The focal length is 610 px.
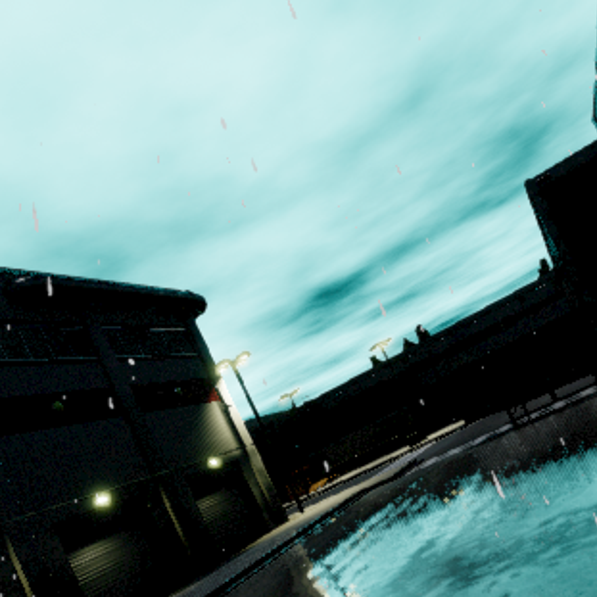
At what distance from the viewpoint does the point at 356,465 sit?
2536 inches

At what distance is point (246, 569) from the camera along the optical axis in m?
19.9

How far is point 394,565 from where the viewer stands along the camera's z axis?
11.0 metres

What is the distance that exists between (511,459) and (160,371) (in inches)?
766

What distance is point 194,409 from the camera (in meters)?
32.3

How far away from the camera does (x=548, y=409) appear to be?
2878 cm

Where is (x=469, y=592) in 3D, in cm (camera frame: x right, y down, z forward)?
(226, 389, 740)

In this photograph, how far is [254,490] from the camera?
107 ft

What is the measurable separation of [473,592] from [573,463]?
6586 millimetres

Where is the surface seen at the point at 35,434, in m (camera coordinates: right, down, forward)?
(-9.85, 5.32, 23.07)

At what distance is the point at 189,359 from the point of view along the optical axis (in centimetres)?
3453

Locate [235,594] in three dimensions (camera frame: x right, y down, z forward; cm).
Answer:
(-191, 888, 1708)

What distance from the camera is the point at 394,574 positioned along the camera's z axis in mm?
10257

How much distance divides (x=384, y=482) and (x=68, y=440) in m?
15.5

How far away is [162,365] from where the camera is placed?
3214 centimetres
